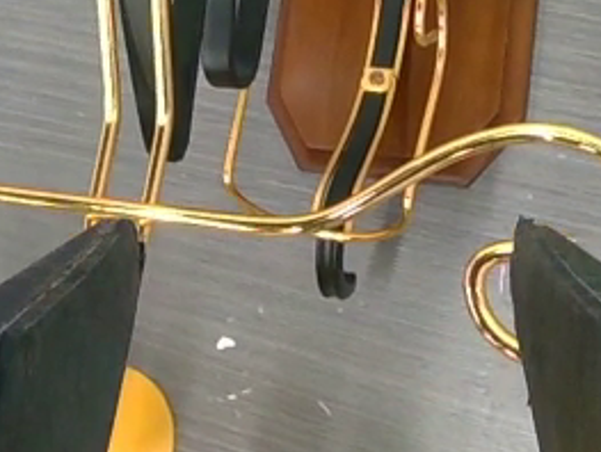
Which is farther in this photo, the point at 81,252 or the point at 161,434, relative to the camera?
the point at 161,434

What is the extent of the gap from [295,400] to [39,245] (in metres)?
0.182

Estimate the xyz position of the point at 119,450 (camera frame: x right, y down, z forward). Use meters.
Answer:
(-0.098, 0.122, 0.509)

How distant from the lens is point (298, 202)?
1.595 ft

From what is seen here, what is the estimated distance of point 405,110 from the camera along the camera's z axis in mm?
451

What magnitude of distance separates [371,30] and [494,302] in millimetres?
152

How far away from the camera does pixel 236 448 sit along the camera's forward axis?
490 mm

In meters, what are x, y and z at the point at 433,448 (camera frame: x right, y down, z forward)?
(0.066, 0.109, 0.455)

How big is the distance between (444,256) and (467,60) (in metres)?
0.100

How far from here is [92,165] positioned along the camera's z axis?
0.531m

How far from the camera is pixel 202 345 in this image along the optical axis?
50.1 cm

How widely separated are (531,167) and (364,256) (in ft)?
0.320

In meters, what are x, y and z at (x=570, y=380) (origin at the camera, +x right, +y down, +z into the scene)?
(0.034, 0.020, 0.115)

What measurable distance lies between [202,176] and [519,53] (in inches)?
7.37

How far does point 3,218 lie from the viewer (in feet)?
1.806

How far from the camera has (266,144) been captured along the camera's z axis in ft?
1.625

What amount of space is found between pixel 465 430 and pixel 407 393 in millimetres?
33

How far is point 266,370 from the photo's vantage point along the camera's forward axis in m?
0.487

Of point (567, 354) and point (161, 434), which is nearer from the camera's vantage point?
point (567, 354)

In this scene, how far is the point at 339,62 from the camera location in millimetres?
466
